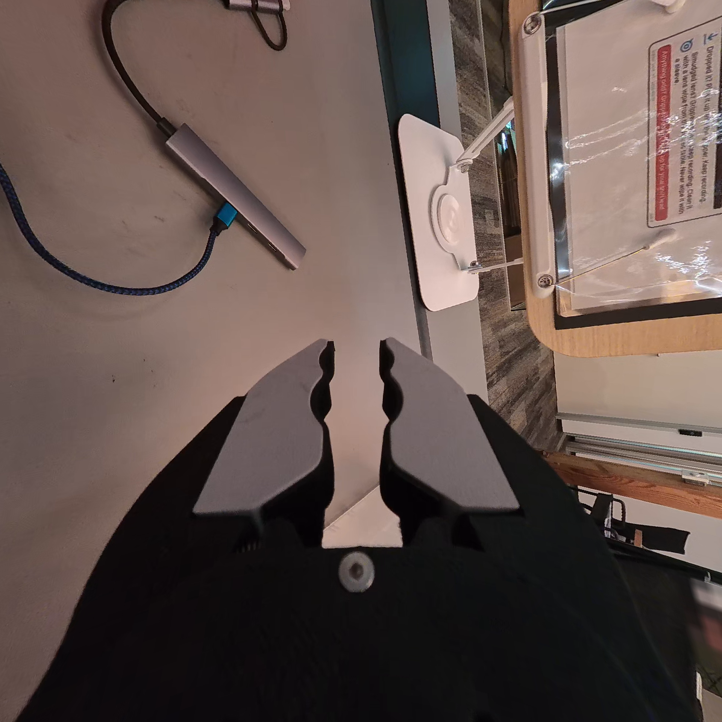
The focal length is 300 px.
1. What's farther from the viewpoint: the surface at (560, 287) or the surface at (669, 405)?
The surface at (669, 405).
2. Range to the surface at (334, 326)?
10.9 inches.
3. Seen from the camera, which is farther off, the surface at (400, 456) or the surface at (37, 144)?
The surface at (37, 144).
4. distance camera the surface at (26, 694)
5.7 inches.
